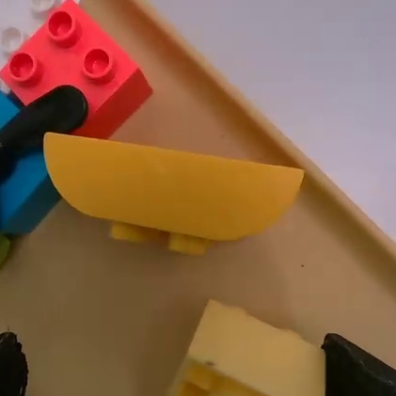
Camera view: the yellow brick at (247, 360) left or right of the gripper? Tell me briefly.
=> That's right.
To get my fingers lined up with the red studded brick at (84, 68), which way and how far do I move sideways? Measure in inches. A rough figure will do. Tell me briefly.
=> That's 1 inch left.
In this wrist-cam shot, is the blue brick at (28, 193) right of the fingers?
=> No
